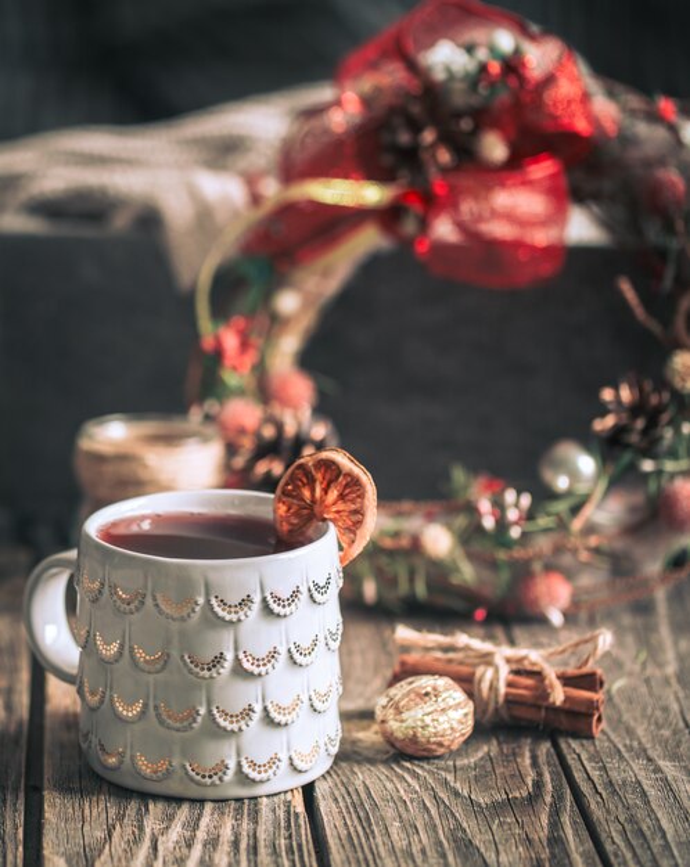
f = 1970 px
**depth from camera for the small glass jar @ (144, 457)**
around 91.2 centimeters

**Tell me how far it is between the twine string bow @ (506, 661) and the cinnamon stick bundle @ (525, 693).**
around 1.6 centimeters

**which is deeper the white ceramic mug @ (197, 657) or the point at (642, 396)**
the point at (642, 396)

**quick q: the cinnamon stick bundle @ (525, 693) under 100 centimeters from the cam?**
yes

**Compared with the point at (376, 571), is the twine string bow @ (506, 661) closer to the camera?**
yes

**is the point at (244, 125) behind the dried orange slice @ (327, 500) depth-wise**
yes

